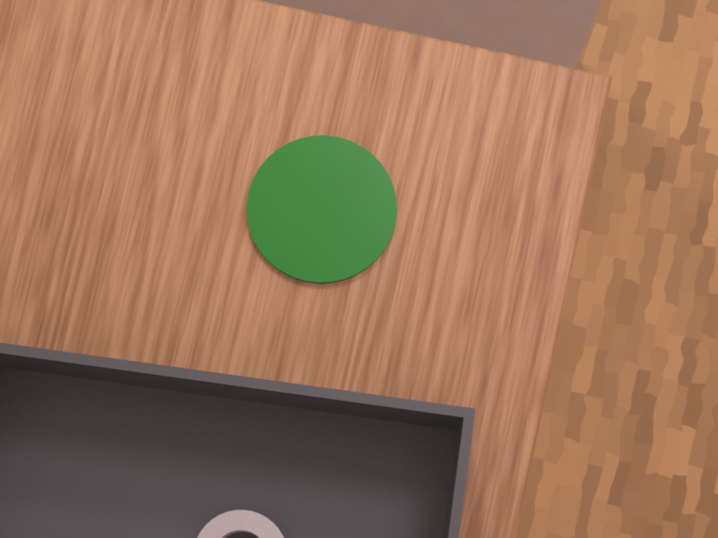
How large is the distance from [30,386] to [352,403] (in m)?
0.206

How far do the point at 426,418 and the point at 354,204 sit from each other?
5.79 inches

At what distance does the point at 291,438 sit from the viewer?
122.6cm

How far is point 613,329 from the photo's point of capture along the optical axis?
2.002 metres

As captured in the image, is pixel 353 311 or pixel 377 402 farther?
pixel 353 311

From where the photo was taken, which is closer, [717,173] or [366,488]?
[366,488]

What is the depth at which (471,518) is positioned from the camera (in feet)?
4.006

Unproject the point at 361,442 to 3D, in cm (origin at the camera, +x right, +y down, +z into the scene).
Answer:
(0.2, 10.4, 122.6)

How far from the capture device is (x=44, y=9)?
127.7cm

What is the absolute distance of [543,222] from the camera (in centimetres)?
125.4

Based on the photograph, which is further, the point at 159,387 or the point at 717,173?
the point at 717,173

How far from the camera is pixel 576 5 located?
72.15 inches

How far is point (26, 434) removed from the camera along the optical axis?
122.6cm

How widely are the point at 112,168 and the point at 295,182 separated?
11.3 cm

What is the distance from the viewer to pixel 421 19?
77.70 inches

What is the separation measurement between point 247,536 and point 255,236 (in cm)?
18.2

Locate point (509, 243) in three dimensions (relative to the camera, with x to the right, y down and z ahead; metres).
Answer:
(0.092, -0.016, 1.251)

